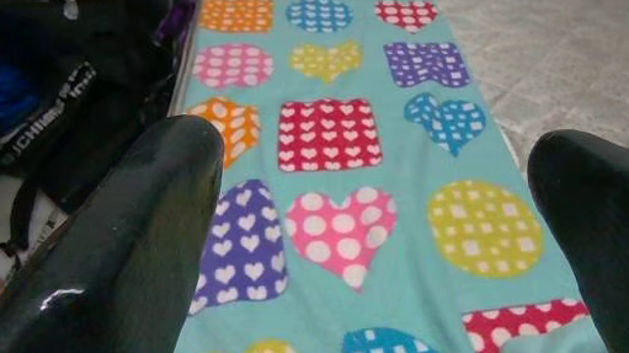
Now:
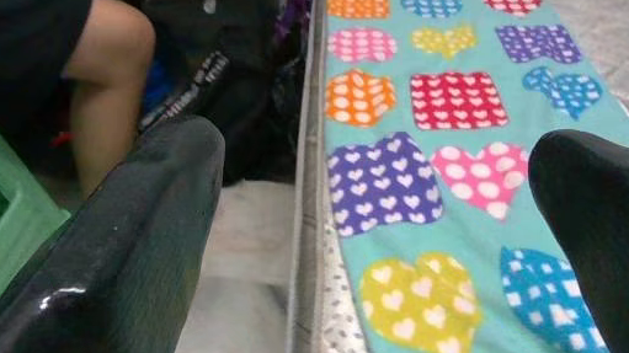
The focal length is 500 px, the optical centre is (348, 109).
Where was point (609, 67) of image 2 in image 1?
[498, 91]
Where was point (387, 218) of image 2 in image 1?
[219, 296]
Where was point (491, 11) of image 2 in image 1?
[383, 25]
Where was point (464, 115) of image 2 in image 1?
[335, 152]
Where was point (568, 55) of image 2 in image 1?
[456, 78]
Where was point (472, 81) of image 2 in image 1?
[349, 110]
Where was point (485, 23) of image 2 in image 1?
[374, 40]
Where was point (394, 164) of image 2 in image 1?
[240, 221]
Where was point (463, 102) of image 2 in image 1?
[335, 137]
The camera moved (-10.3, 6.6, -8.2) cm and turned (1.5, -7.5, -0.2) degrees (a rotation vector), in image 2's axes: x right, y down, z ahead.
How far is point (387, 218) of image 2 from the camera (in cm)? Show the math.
In image 1: (219, 296)
Lens distortion: small
Corrected for the turn = (219, 296) rotated by (-1.5, 7.5, 0.2) degrees = (285, 306)
Shift in x = 285 - 387 = -102 px
Pixels from centre = 285 - 348 = -63 px
Depth = (focal length × move right - pixels from centre × move ahead) / shift = (500 × (-10.3) - (-63) × (-8.2)) / (-102) = (-5150 - 516.6) / (-102) = -5666.6 / (-102) = 55.6 cm
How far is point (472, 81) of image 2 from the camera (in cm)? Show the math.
In image 1: (349, 110)
Lens distortion: small
Corrected for the turn = (349, 110) rotated by (-1.5, 7.5, 0.2) degrees = (415, 123)
Shift in x = 415 - 472 = -57 px
Pixels from centre = 415 - 348 = 67 px
Depth = (focal length × move right - pixels from centre × move ahead) / shift = (500 × (-10.3) - 67 × (-8.2)) / (-57) = (-5150 - (-549.4)) / (-57) = -4600.6 / (-57) = 80.7 cm
